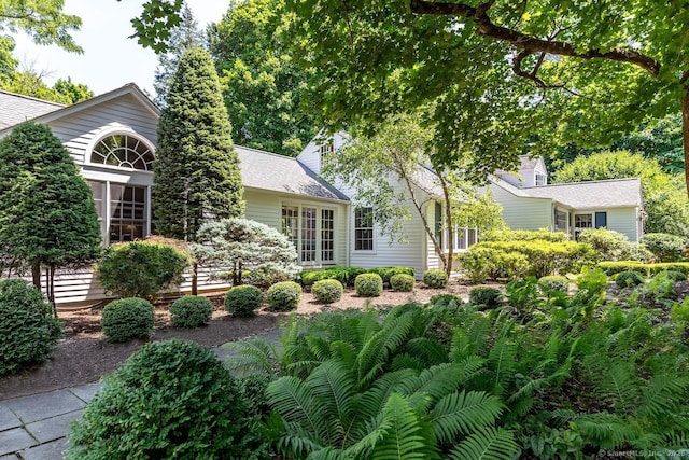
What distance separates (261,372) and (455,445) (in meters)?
1.79

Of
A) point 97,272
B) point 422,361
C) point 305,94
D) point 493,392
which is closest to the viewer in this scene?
point 493,392

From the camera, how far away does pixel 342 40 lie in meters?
4.49

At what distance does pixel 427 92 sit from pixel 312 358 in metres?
4.04

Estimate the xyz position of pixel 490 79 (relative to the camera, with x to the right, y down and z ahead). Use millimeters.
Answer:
(2600, -2686, 6594)

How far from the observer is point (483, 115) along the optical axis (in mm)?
6566

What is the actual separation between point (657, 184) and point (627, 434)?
29.6m

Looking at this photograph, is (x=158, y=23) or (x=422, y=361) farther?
(x=158, y=23)

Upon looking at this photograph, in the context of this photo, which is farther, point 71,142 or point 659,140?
point 659,140

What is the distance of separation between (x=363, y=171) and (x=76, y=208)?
737cm

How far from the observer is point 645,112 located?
5270 millimetres

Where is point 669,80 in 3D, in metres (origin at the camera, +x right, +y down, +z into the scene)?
(3.82, -1.76, 4.36)

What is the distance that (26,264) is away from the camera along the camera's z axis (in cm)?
629

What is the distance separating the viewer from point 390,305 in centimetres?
833

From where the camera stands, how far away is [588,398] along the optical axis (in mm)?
2852

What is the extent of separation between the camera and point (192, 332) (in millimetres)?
6031

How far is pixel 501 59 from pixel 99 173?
867cm

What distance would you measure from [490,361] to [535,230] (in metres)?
17.1

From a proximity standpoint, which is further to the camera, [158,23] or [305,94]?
[305,94]

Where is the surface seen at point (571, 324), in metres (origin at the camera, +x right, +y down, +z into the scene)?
(2.84, 1.19, 4.64)

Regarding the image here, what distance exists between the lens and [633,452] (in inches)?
78.4

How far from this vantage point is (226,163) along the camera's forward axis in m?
9.39

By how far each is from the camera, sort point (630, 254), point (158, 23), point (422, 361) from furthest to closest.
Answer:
point (630, 254), point (158, 23), point (422, 361)
